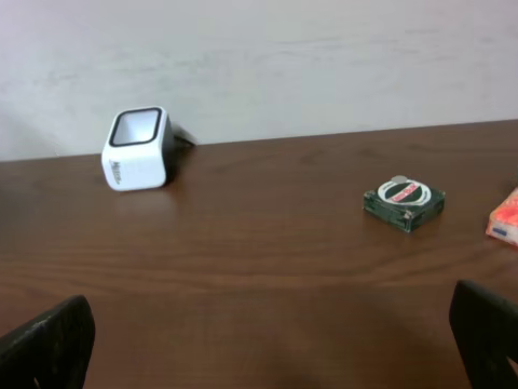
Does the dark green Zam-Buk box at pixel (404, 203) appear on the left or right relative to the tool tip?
Right.
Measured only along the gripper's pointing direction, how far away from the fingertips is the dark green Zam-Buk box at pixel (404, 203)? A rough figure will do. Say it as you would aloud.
Twenty-six centimetres.
